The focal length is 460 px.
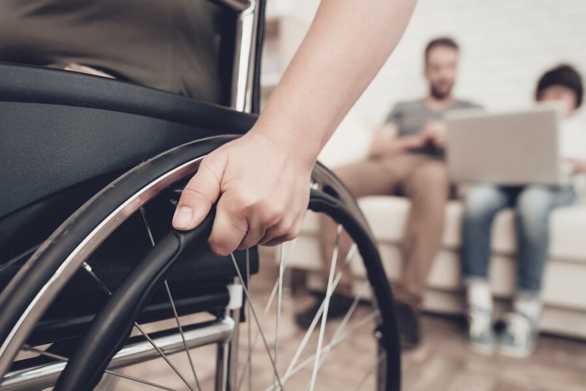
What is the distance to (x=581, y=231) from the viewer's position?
151 centimetres

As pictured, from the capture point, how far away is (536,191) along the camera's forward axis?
5.34 feet

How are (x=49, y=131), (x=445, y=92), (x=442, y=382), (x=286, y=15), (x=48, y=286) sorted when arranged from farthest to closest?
(x=286, y=15) → (x=445, y=92) → (x=442, y=382) → (x=49, y=131) → (x=48, y=286)

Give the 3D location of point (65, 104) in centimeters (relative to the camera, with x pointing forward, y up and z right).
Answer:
(33, 7, -17)

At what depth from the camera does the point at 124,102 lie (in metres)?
0.36

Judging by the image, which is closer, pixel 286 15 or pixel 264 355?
pixel 264 355

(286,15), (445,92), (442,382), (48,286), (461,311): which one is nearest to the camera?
(48,286)

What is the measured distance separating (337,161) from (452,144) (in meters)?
0.57

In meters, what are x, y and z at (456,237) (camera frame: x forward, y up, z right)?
(1.74, -0.16, 0.62)

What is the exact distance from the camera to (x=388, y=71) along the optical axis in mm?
2962

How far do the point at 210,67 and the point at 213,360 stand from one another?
1080 millimetres

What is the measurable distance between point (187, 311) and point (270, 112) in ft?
0.77

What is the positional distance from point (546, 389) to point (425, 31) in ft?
7.29

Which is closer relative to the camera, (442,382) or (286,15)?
(442,382)

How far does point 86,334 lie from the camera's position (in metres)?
0.29

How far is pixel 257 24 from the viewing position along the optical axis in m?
0.49

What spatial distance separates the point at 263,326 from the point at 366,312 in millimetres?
588

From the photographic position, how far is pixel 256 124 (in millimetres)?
381

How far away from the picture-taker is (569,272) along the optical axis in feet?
5.07

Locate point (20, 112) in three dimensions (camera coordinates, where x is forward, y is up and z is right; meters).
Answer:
(0.32, 0.06, -0.19)

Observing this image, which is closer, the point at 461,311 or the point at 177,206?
the point at 177,206

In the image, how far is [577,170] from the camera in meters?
1.88

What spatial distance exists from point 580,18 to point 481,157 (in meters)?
1.28
